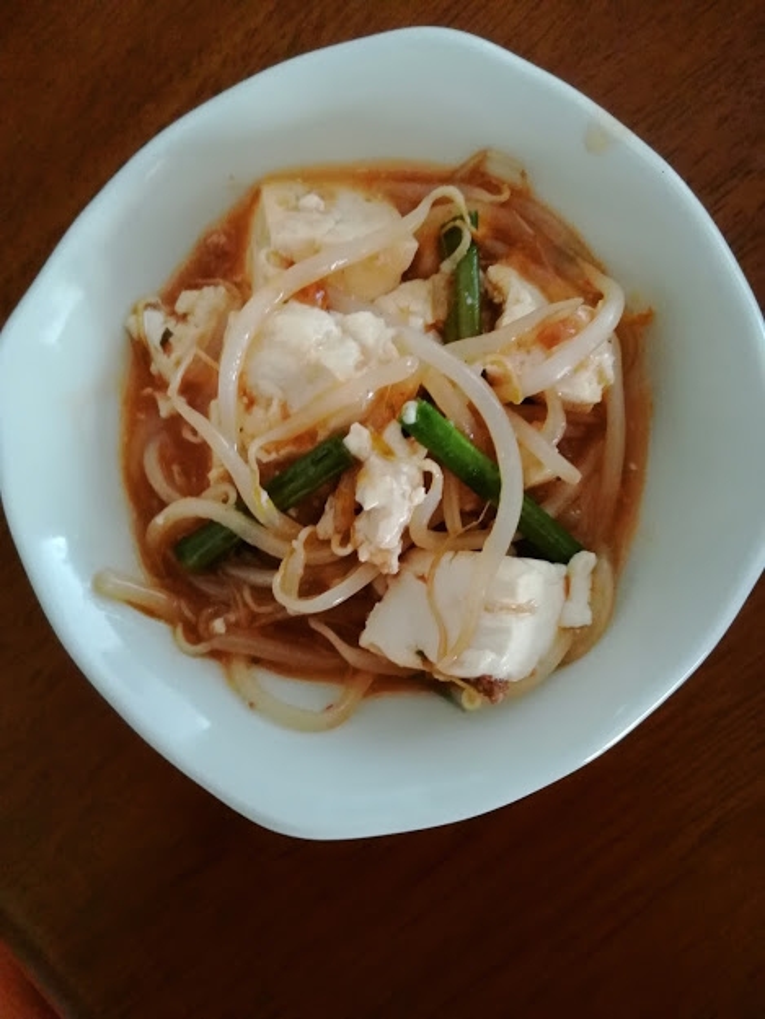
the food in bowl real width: 10.6 cm
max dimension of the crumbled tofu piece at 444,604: 4.1 cm
